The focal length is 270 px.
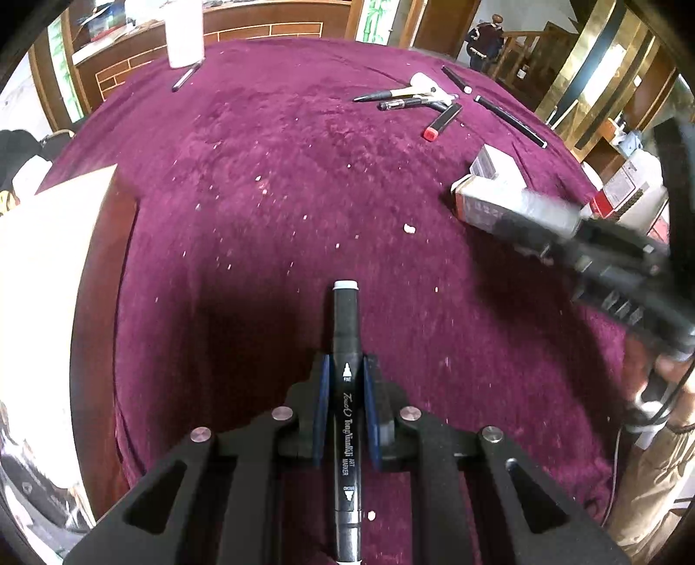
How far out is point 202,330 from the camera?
4.85 inches

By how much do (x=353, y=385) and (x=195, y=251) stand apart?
11.7 cm

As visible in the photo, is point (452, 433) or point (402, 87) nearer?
point (452, 433)

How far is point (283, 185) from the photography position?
17.2 centimetres

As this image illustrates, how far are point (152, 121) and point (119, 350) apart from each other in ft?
0.827

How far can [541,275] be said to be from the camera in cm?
18.2

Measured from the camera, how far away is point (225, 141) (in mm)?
185

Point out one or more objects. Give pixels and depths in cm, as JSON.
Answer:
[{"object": "maroon-covered bench", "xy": [261, 196], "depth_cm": 16.4}, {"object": "black marker", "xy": [346, 391], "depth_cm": 10.2}]

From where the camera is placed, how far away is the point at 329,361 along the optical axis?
0.368 feet

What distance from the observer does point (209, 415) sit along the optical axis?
10.7 cm

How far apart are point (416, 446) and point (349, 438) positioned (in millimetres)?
39

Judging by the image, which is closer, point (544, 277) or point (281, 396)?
point (281, 396)

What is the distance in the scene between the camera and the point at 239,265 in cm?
14.1

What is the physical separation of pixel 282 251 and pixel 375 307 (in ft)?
0.203

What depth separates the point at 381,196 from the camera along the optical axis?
0.595ft

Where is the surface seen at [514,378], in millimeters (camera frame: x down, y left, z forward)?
(55, -107, 140)

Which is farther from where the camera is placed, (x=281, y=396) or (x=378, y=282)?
(x=378, y=282)

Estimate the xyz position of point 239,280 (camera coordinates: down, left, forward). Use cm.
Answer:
(-0.6, 5.9, 13.8)
